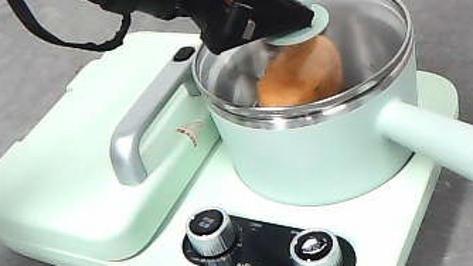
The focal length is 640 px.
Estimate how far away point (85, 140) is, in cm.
54.9
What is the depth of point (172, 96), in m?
0.516
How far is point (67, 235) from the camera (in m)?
0.489
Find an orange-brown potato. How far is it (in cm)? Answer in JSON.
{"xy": [303, 75], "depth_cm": 44.5}
